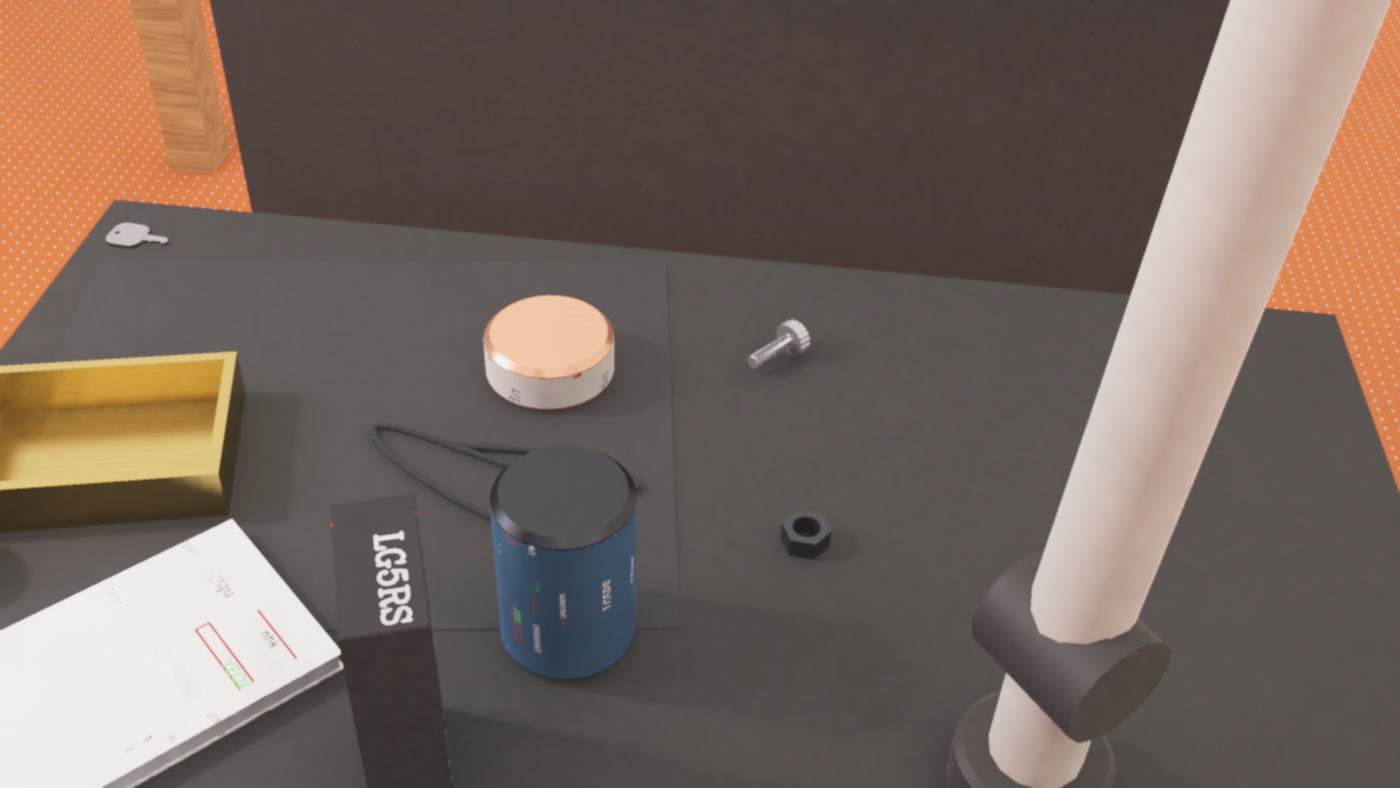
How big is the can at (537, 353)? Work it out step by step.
Real span ~ 8.2 cm
Endpoints: (485, 353), (613, 353)
Span in the image = 613 - 485 = 128 px
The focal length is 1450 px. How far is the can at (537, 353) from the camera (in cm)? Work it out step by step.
Depth = focal length * real span / span in the image = 1450 * 8.2 / 128 = 92.9 cm
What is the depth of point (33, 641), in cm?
76.9
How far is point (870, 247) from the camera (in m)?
1.362
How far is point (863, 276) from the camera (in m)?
1.067
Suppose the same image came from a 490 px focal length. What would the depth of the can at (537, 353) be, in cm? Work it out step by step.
Depth = focal length * real span / span in the image = 490 * 8.2 / 128 = 31.4 cm
